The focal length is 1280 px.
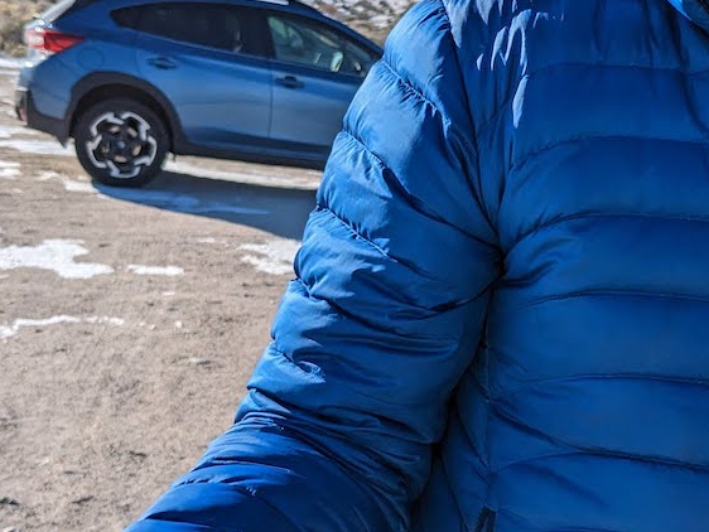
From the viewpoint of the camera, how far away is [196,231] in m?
9.32

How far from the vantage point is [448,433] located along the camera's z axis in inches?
59.3

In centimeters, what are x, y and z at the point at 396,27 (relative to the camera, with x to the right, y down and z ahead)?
(5, -28, 152)

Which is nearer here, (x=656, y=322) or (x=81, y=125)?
(x=656, y=322)

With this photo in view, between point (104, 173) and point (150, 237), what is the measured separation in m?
2.27

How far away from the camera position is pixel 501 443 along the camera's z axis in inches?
55.6

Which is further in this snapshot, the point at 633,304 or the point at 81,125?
the point at 81,125

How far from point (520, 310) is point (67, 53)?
10.3m

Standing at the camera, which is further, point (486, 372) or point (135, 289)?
point (135, 289)

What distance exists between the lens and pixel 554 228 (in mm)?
1377

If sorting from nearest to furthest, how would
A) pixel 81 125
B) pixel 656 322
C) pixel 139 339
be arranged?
pixel 656 322 → pixel 139 339 → pixel 81 125

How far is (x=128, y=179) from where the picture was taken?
11.1m

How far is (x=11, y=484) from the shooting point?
4.74 metres

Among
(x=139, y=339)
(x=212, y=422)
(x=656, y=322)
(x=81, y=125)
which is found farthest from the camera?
(x=81, y=125)

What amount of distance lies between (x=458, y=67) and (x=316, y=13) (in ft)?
34.3

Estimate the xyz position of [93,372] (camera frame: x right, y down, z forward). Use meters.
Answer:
(-1.17, 0.49, 6.01)

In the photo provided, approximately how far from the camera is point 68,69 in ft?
36.5

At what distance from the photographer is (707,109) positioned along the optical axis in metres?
1.42

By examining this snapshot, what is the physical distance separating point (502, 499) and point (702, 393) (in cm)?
25

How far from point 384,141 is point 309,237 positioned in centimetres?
16

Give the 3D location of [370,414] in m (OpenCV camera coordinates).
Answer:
(0.02, 0.16, 1.40)

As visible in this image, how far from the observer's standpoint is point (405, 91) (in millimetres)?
1464

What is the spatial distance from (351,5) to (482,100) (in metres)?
61.7
